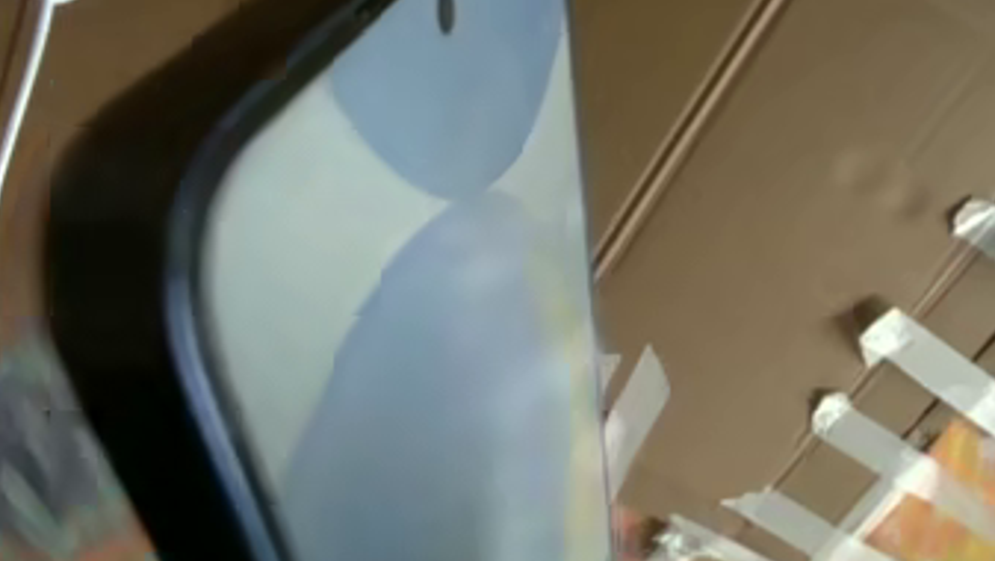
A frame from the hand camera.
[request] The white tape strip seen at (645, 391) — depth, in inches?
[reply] 42.0 inches
